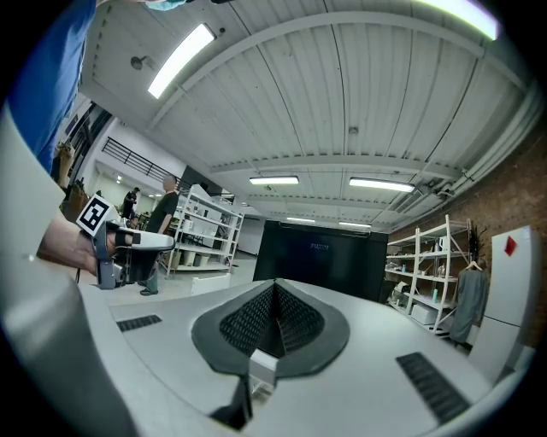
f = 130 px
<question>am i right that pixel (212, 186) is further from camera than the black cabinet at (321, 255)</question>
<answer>yes</answer>
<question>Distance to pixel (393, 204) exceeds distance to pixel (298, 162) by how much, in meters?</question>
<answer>0.54 metres</answer>
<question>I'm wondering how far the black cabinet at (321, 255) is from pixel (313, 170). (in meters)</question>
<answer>2.63 metres</answer>
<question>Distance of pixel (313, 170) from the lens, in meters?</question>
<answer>2.64 metres</answer>
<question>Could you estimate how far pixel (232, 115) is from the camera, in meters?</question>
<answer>1.65 metres</answer>
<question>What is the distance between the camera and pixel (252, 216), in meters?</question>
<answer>5.67 metres</answer>
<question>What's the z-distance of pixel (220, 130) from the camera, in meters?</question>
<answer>1.98 metres</answer>
